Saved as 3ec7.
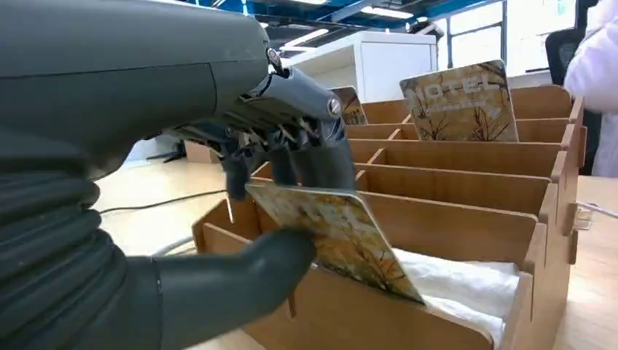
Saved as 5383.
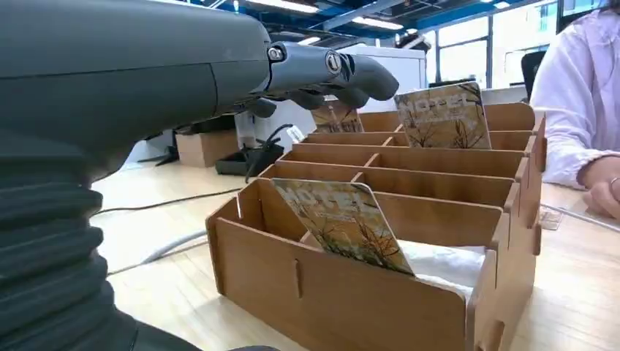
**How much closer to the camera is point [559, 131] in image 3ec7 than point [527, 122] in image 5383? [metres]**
0.052

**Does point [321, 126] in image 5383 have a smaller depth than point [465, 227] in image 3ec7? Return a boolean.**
False

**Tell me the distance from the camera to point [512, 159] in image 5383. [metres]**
0.183

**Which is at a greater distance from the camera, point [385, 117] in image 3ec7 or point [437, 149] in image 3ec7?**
point [385, 117] in image 3ec7

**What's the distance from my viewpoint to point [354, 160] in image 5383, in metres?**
0.269

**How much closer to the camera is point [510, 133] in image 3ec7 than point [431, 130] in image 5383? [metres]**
0.053

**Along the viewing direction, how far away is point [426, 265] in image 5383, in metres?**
0.155

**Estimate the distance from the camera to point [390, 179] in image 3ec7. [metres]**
0.190

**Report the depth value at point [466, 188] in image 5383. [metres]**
0.189

